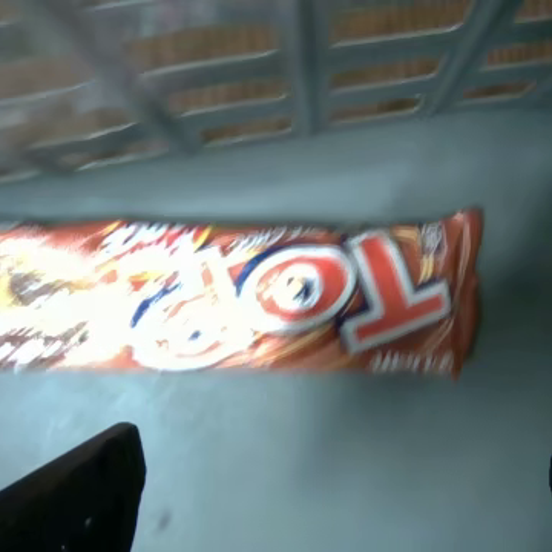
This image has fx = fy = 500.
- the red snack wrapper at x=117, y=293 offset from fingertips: Left 6 cm, then up 0 cm, then forward 6 cm
